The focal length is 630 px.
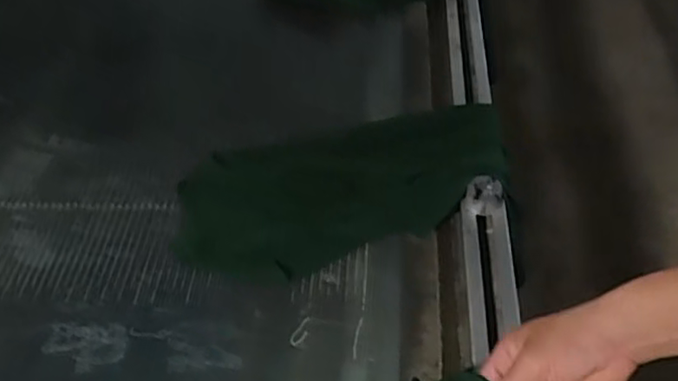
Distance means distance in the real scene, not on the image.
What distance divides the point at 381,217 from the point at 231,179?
0.216 meters

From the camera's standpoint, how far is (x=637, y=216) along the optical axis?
5.629ft

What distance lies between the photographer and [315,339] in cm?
67.3

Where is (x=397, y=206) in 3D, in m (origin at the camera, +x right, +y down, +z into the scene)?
(0.070, 0.019, 0.752)

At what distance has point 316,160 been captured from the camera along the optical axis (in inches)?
31.66

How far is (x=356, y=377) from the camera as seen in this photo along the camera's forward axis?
0.641 metres

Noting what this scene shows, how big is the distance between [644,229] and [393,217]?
120.2 cm

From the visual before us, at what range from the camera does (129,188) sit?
83.5 cm

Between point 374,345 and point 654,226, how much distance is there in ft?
4.284

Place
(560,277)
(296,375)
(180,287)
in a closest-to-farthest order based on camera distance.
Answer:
(296,375), (180,287), (560,277)

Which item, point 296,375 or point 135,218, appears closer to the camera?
point 296,375

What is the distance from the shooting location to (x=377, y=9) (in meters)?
1.093

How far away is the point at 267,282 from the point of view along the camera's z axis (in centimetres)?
71.8

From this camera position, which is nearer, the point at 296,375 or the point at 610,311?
the point at 610,311

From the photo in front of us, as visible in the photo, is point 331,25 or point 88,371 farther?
point 331,25

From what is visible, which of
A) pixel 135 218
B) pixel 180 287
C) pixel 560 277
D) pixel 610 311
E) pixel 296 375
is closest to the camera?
pixel 610 311

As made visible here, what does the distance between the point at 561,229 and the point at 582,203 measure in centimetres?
13.3

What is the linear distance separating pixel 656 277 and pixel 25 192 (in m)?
0.759

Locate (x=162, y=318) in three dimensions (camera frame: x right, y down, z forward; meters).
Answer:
(-0.197, 0.143, 0.702)

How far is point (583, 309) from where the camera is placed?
488 mm

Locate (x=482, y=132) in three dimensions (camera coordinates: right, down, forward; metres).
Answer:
(0.183, -0.075, 0.802)

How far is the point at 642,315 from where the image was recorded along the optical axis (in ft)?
1.532

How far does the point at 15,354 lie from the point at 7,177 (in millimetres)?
284
